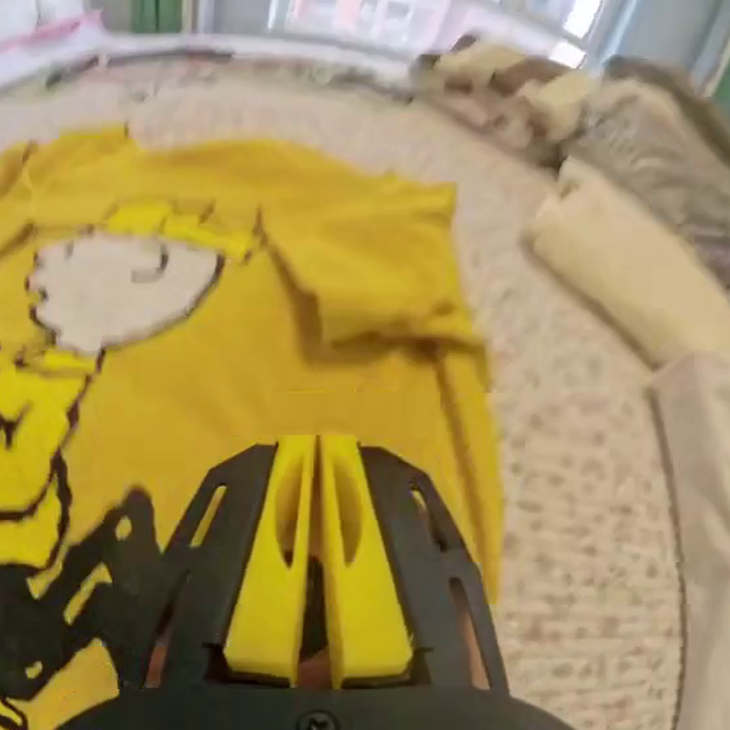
Which sits in front relative to the camera, the spot at column 441, row 459 or the spot at column 441, row 319?
Answer:
the spot at column 441, row 459
does the spot at column 622, row 590 sit further than 70 millimetres away from the lens
(Y/N)
Answer:
Y
Report the depth value at the spot at column 595, row 262. [millimeters]
Answer:
approx. 337 millimetres
